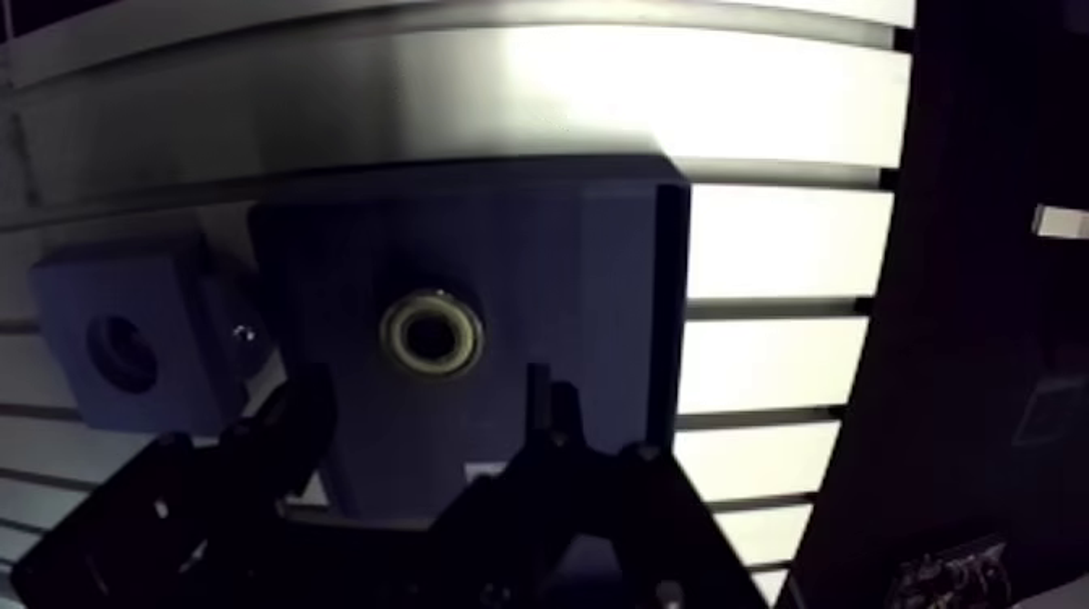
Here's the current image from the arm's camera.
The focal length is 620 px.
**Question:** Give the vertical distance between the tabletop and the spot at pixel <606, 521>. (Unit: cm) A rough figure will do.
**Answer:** Roughly 10 cm.

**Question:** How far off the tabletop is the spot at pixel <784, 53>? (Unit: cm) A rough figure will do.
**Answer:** Roughly 0 cm.

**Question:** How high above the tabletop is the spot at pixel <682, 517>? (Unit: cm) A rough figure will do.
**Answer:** Roughly 11 cm.

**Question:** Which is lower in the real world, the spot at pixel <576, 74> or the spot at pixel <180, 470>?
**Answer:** The spot at pixel <576, 74>.

